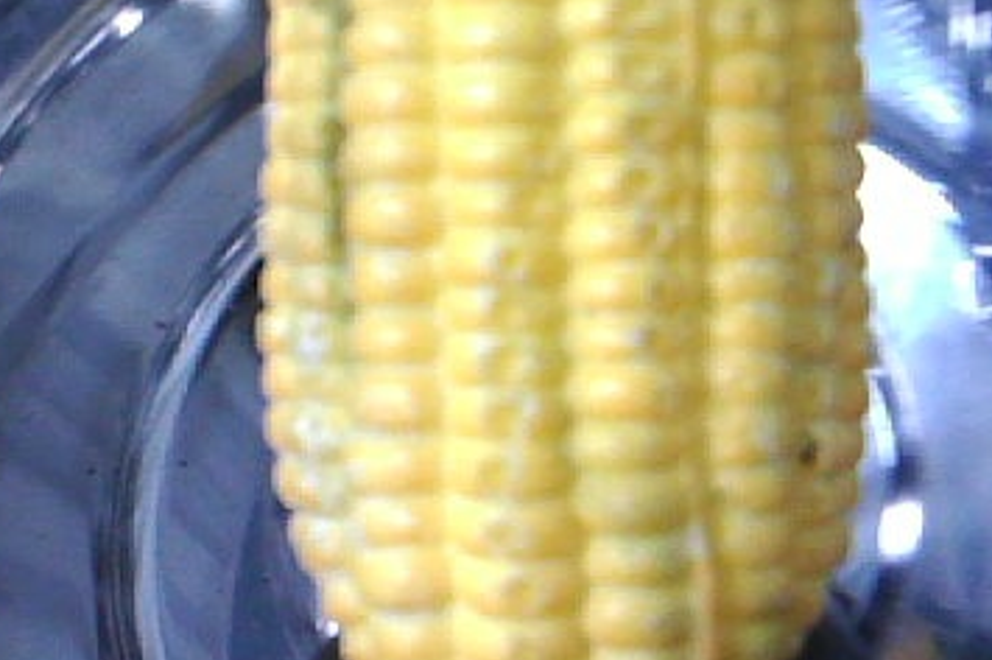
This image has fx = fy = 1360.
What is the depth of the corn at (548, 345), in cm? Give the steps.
Actual size ≈ 4.0 cm
Edge pixels: (264, 345), (864, 345)
Size in pixels = 864 - 264 = 600 px
Depth = focal length * actual size / size in pixels = 1360 * 4.0 / 600 = 9.1 cm
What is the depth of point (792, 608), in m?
0.088
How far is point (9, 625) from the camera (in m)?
0.238
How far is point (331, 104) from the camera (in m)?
0.086
